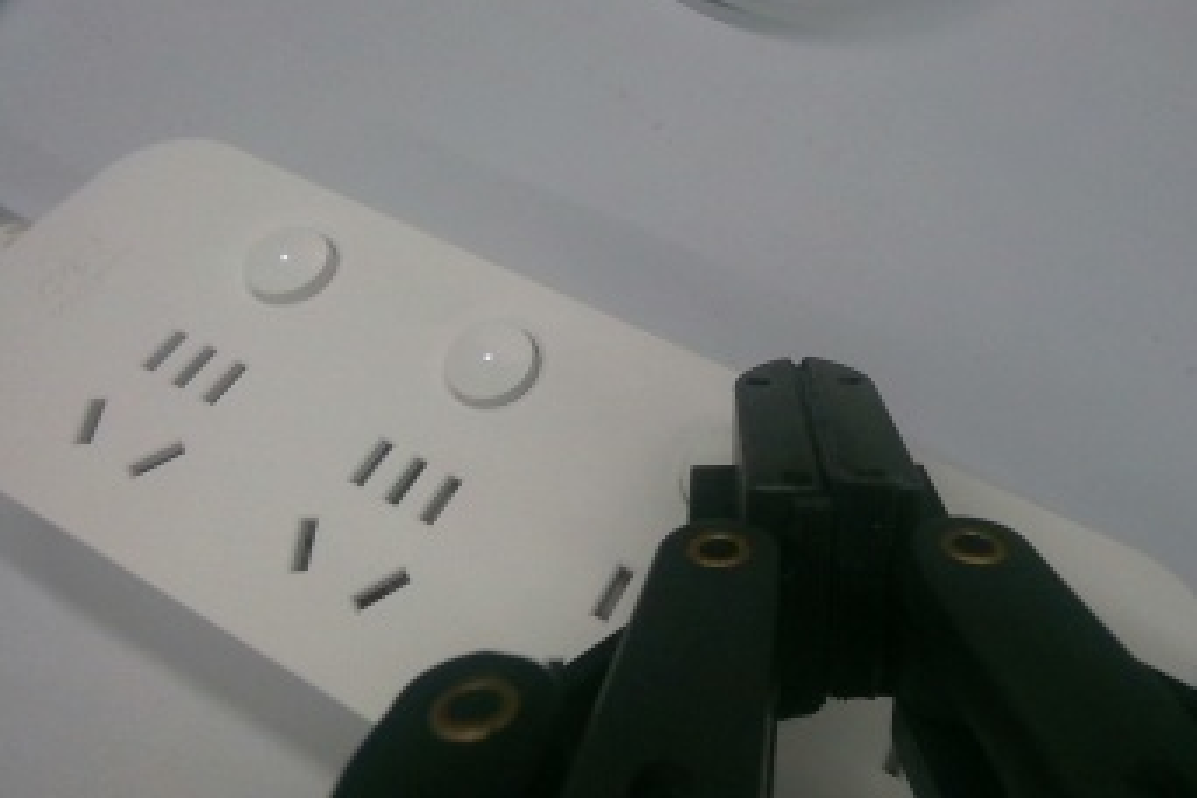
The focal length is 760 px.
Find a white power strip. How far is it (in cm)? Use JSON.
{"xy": [351, 435], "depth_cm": 11.5}
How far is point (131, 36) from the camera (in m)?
0.201
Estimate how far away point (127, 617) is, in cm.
13.2
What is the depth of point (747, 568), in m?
0.070
